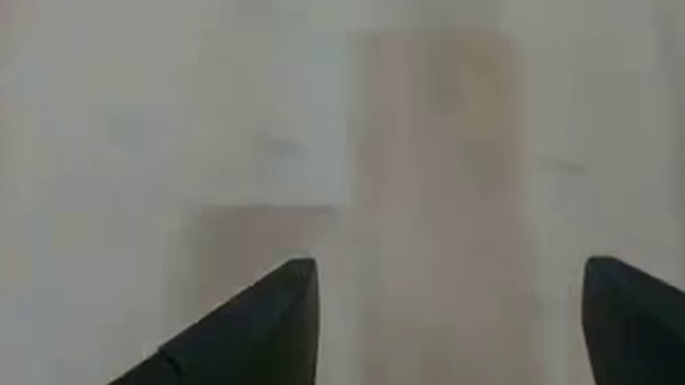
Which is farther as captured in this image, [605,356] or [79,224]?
[79,224]

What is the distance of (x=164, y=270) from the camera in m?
0.184

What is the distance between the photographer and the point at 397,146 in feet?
0.634

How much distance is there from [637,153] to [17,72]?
16.3 centimetres

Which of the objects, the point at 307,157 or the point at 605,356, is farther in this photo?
the point at 307,157

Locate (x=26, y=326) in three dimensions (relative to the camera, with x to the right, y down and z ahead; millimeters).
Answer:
(-73, 31, 180)

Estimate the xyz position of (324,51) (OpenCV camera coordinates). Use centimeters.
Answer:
(-0.5, -3.8, 19.8)

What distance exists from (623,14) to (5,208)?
0.171 metres

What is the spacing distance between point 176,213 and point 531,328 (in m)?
0.092

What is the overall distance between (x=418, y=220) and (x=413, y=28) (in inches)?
2.08

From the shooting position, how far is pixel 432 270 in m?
0.186

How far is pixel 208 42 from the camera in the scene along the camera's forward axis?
0.198 meters

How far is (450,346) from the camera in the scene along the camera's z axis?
0.182 m

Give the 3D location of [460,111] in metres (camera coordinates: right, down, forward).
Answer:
(0.031, -0.021, 0.196)

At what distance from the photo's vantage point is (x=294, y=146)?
19.2 cm

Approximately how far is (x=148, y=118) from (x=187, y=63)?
18 mm

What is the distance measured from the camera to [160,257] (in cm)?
18.4

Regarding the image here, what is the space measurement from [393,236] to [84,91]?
0.087 meters

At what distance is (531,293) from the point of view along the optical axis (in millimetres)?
186

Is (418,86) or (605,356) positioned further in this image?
(418,86)

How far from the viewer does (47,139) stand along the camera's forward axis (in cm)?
19.0
